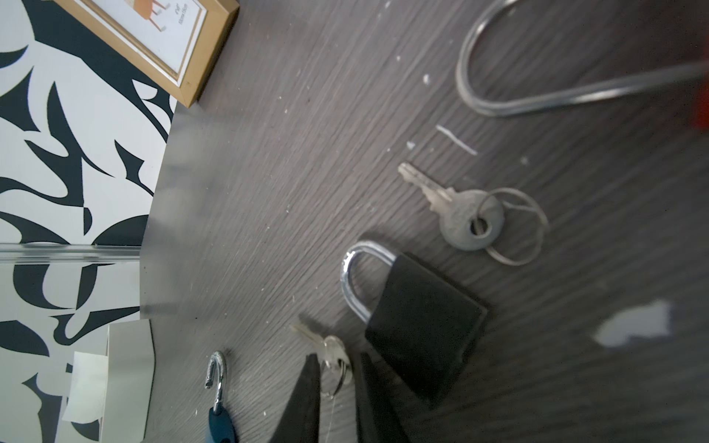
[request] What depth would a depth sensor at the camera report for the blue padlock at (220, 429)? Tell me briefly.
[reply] It's about 0.176 m away.
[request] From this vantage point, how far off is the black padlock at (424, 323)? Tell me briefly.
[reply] Its depth is about 0.069 m.
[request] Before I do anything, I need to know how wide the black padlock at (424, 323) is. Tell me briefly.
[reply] My estimate is 0.031 m.
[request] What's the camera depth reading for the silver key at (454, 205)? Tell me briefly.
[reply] Approximately 0.076 m.
